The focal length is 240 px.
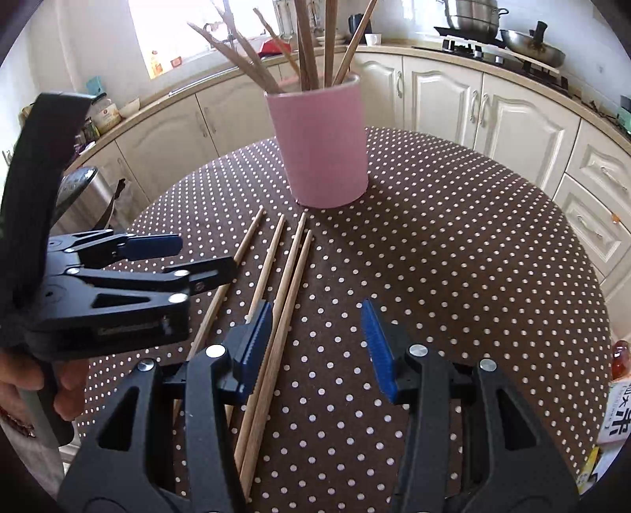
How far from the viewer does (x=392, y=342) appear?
0.270 ft

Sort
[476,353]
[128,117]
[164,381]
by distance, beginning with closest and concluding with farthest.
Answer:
[164,381]
[476,353]
[128,117]

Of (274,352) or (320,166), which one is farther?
(320,166)

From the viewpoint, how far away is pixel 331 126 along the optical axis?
0.535ft

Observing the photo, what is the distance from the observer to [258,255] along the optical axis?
0.642 feet

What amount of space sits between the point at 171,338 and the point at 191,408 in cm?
4.2

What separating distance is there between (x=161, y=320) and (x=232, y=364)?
0.113 ft

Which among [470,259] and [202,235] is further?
[202,235]

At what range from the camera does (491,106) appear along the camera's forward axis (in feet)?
2.02

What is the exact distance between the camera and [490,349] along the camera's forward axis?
11.3cm

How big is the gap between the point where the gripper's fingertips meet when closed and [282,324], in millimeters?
32

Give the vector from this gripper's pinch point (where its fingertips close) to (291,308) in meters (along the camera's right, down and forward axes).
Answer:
(-0.018, 0.006, 0.027)

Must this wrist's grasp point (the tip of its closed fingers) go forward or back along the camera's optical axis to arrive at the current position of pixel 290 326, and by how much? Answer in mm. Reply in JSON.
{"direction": "forward", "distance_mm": 21}

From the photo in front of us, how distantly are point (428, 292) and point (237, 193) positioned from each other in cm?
21.9

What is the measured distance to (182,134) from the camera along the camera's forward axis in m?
0.90

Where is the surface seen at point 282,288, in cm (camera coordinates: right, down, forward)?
(-2.4, 3.1, 16.7)

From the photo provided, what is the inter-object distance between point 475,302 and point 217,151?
1.20 m

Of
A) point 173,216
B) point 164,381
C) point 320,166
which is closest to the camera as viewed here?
point 164,381

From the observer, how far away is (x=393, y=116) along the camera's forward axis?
3.637ft

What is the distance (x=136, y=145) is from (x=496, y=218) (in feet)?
3.99

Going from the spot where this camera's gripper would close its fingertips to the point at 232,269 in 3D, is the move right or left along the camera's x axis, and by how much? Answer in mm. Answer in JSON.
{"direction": "left", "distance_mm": 55}

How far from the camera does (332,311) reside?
153mm

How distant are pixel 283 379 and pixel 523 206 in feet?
0.88

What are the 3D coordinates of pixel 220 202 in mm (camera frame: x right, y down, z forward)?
(-109, -47, 258)

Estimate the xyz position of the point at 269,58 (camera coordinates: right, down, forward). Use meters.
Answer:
(-0.236, -0.916, 0.930)

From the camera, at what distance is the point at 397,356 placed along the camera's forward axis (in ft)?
0.24

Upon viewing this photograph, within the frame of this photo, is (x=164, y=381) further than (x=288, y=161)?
No
